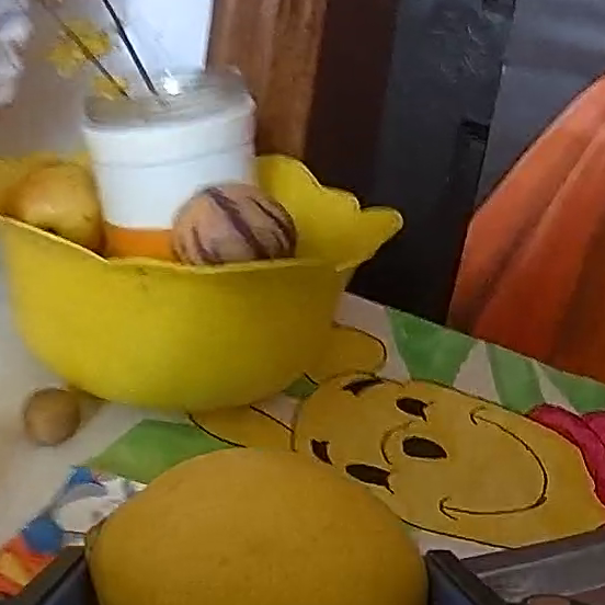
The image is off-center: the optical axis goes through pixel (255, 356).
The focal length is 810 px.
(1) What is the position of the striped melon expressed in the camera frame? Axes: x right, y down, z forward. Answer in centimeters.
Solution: -0.9, -5.6, 32.9
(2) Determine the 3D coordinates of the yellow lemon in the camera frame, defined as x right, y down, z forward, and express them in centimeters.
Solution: 0.0, 3.6, 12.7
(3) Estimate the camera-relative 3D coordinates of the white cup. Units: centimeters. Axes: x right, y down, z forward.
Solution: -3.9, -9.5, 35.0
